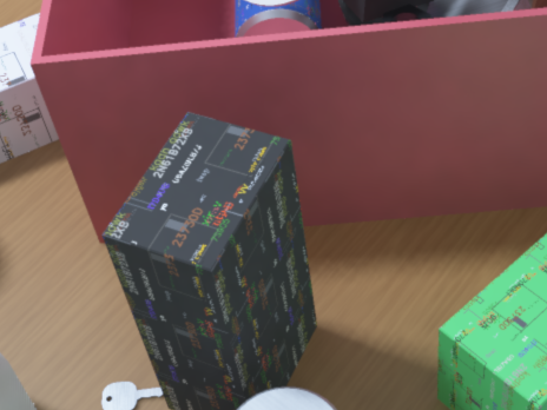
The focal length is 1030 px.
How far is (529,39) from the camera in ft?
1.90

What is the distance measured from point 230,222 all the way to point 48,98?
178 mm

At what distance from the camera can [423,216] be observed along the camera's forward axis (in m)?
0.70

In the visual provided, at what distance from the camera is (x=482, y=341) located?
1.795ft

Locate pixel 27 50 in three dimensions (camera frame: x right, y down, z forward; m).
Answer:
(-0.181, -0.114, 0.756)

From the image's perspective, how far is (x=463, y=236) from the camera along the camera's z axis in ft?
2.26

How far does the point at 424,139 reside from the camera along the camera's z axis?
2.109ft

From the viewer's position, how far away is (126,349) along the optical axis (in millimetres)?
660

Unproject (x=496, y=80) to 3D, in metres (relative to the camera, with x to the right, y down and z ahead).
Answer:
(0.131, -0.073, 0.605)

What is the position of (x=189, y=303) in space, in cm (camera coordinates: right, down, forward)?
(-4.2, 4.9, 50.9)

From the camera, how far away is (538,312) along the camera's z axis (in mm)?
554

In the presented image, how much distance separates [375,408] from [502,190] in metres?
0.17

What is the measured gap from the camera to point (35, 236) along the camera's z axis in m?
0.73

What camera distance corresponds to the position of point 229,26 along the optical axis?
2.773 feet
